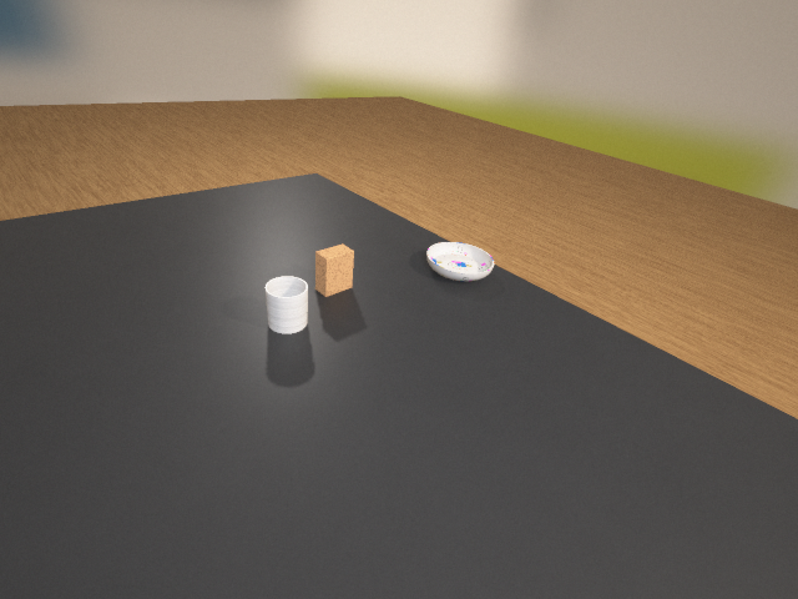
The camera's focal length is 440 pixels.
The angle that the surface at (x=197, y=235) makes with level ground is 0 degrees.
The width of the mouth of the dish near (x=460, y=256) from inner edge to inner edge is 11.2 centimetres.
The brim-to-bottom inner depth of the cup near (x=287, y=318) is 4.9 centimetres.
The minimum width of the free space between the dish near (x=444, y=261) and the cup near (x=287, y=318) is 23.5 centimetres.
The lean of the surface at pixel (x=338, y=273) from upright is 0 degrees.
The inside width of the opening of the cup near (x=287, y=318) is 4.9 centimetres.
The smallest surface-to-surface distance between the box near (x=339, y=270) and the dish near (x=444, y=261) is 14.1 centimetres.
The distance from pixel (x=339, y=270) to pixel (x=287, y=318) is 12.3 centimetres.
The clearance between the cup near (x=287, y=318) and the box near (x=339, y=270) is 5.3 centimetres.
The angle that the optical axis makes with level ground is 33 degrees.
